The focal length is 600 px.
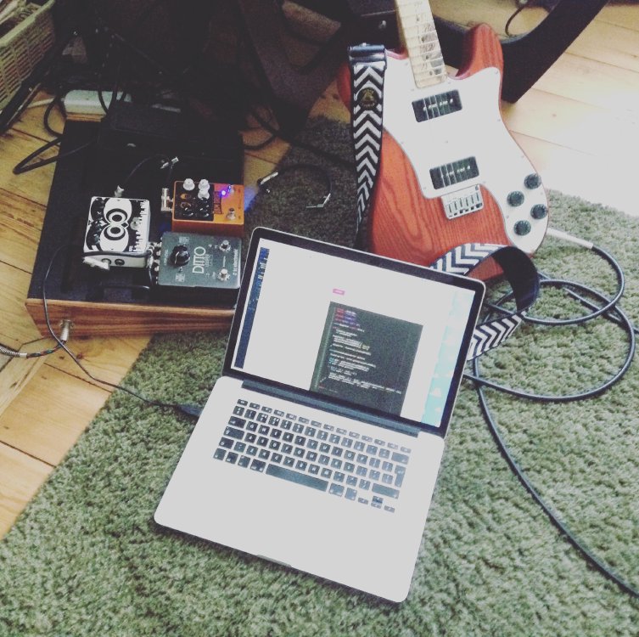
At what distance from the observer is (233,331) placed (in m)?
0.89

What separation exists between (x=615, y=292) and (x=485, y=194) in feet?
1.08

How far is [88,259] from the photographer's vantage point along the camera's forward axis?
1.00 metres

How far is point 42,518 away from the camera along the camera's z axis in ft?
2.98

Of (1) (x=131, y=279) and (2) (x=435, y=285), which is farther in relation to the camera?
(1) (x=131, y=279)

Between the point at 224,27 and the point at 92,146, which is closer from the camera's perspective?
the point at 92,146

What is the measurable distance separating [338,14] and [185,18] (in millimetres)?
356

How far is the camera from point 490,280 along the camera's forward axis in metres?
1.17

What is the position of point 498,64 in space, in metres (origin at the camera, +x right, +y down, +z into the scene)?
(0.35, -0.49, 1.16)

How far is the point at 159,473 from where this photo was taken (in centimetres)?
95

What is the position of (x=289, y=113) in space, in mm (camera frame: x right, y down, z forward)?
(-64, -444, 1300)

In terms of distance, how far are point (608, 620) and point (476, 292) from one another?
20.8 inches

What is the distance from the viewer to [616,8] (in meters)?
1.70

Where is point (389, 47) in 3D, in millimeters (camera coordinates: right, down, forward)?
(144, -552, 1226)

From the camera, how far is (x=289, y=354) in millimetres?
899

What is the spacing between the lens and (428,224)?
44.0 inches

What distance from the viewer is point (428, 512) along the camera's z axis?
0.94 meters

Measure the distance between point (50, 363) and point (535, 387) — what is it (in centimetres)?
86

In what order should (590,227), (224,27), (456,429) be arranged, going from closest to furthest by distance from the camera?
1. (456,429)
2. (590,227)
3. (224,27)

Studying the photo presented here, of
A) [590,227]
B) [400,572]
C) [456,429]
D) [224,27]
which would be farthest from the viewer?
[224,27]

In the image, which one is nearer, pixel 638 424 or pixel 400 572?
pixel 400 572

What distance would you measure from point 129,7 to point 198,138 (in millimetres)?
606

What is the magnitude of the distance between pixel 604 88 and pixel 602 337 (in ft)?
2.54
